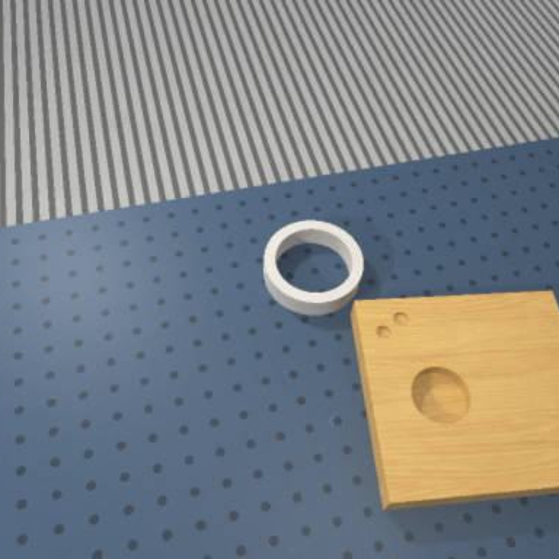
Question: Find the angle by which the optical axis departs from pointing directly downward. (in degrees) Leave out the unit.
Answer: 33

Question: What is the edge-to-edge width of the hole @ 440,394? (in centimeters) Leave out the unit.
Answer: 5

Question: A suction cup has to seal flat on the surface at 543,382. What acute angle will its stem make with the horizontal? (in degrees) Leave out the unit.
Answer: 90

